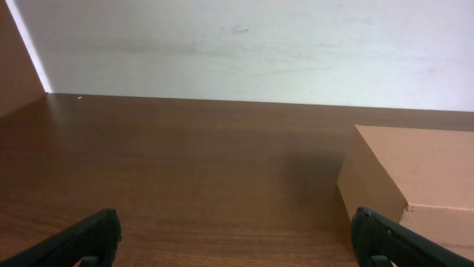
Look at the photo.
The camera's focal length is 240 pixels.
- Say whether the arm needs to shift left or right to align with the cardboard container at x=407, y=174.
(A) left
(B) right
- (B)
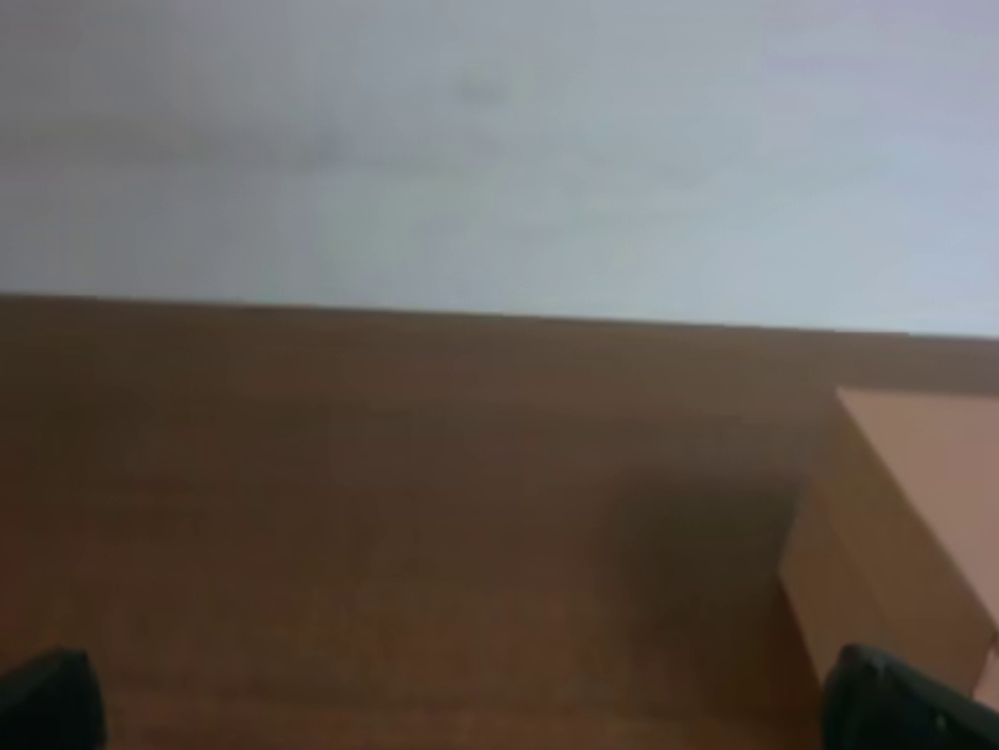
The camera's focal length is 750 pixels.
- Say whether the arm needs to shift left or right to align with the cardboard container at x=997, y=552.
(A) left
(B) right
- (B)
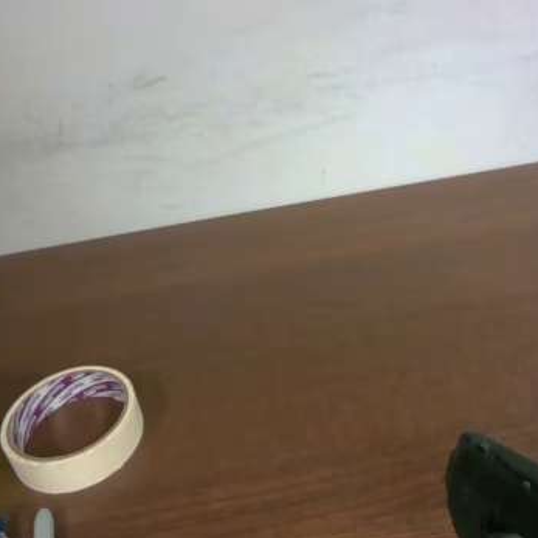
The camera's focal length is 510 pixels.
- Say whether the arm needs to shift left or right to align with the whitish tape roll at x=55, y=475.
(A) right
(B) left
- (B)
